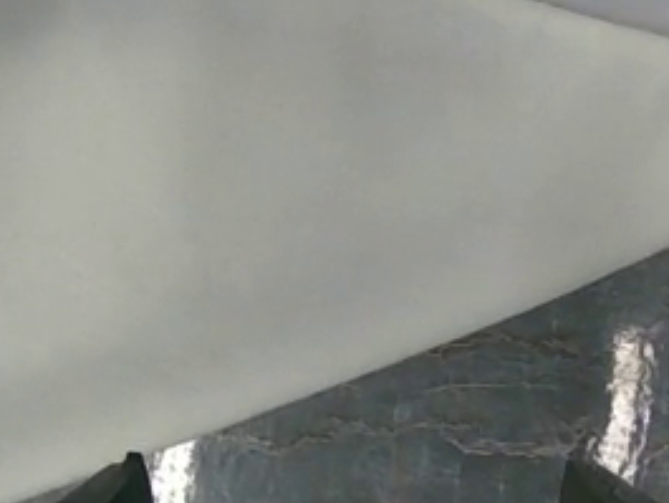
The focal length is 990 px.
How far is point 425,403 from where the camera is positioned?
0.955 feet

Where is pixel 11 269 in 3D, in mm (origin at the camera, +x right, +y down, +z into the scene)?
(-102, 6, 315)

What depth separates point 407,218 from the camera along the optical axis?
0.955 ft

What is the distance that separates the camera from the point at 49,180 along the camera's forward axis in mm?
312

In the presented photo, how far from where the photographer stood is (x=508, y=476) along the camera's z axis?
0.941 feet

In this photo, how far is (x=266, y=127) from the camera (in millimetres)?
298

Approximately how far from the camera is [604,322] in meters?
0.281

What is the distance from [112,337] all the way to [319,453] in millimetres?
74

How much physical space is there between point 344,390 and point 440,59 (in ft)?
0.330

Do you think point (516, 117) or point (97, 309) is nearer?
point (516, 117)

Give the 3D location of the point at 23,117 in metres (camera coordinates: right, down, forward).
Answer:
(-0.096, -0.041, 0.313)

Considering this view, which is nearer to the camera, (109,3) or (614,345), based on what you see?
(614,345)

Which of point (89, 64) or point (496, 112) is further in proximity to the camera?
point (89, 64)

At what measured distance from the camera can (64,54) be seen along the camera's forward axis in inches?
12.19

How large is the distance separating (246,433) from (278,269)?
5.2 cm

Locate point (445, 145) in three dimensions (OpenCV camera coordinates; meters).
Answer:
(0.032, -0.030, 0.288)

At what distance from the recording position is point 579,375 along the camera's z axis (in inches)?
11.12

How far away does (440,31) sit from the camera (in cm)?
28.8

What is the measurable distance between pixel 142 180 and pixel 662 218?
154 mm

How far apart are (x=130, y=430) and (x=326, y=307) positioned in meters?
0.075

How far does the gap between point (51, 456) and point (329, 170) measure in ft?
0.418
